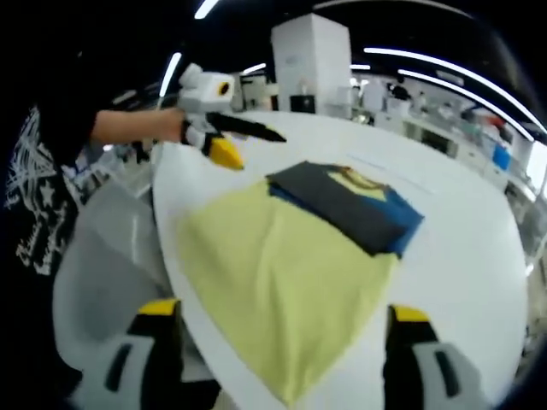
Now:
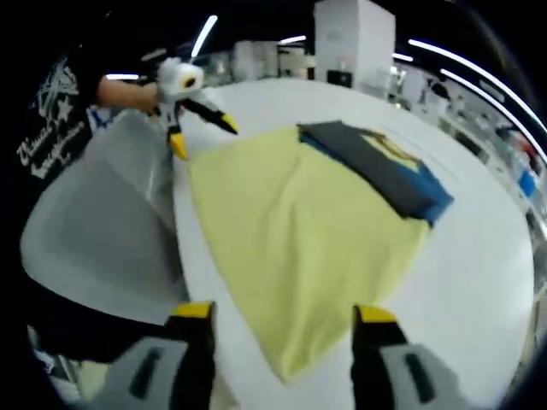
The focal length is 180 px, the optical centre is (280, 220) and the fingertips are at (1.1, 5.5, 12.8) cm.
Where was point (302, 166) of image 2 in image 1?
[275, 224]
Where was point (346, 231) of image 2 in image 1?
[320, 282]
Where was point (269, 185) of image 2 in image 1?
[248, 249]
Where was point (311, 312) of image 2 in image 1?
[301, 350]
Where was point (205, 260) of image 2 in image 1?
[202, 316]
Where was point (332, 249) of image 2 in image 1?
[309, 301]
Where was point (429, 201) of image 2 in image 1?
[398, 229]
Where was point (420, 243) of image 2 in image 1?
[390, 276]
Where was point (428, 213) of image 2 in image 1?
[397, 244]
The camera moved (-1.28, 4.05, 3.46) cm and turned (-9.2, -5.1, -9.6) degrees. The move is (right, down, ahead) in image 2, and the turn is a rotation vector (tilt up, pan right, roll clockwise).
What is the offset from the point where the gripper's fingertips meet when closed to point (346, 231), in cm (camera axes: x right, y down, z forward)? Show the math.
In image 1: (320, 282)
Lens distortion: too large to triangulate
Depth by eye: about 18.2 cm
Right of the camera: about 7.0 cm
Down from the camera: about 1.2 cm
From the fingertips = (right, down, depth) - fingertips = (7.0, 1.2, 18.2) - (1.1, 5.5, 12.8) = (5.9, -4.3, 5.4) cm
Between the fingers? no
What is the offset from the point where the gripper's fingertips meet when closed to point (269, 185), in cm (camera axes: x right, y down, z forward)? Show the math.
In image 1: (248, 249)
Lens distortion: small
Corrected for the turn = (248, 249) rotated by (9.2, 5.1, 9.6) degrees = (263, 216)
Parallax in y = 216 - 185 = 31 px
Pixels from centre = 216 - 220 = -4 px
Depth = (focal length * move down - pixels from centre * move ahead) / parallax = (180 * 4.05 - (-4) * 3.46) / 31 = (729 - (-13.84)) / 31 = 742.84 / 31 = 24.0 cm
Right of the camera = (x - centre x) * depth / focal length = (269 - 280) * 24.0 / 180 = -1.5 cm
Down from the camera = (y - centre y) * depth / focal length = (185 - 220) * 24.0 / 180 = -4.7 cm
From the fingertips = (right, down, depth) - fingertips = (-1.5, -4.7, 24.0) - (1.1, 5.5, 12.8) = (-2.6, -10.2, 11.2) cm
Between the fingers? no
